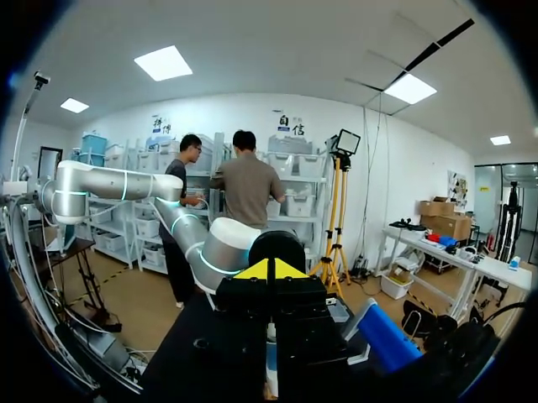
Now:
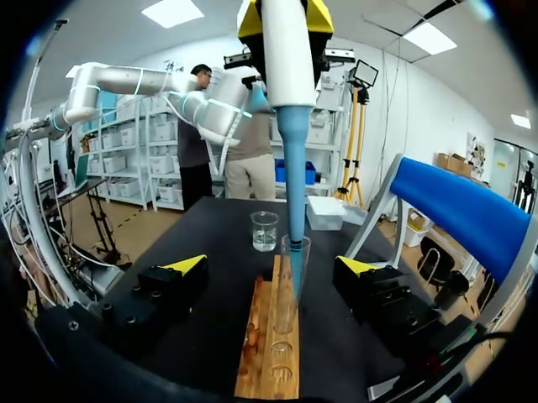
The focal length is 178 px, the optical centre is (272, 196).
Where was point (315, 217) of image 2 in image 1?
hidden
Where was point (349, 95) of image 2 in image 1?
[331, 165]
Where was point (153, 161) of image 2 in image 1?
[139, 223]
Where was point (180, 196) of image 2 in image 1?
[164, 260]
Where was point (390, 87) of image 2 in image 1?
[371, 145]
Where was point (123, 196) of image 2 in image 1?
[109, 250]
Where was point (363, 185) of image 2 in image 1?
[346, 248]
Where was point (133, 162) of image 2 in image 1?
[118, 216]
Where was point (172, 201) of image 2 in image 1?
[157, 265]
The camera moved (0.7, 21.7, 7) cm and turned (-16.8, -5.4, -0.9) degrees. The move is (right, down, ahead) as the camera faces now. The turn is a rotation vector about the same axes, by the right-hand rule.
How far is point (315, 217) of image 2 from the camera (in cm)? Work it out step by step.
Match in image 1: hidden, so can't triangulate
Estimated depth ≈ 51.5 cm
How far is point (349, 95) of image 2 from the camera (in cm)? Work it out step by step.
Match in image 1: (331, 165)
Lens distortion: too large to triangulate
Estimated depth ≈ 151.8 cm
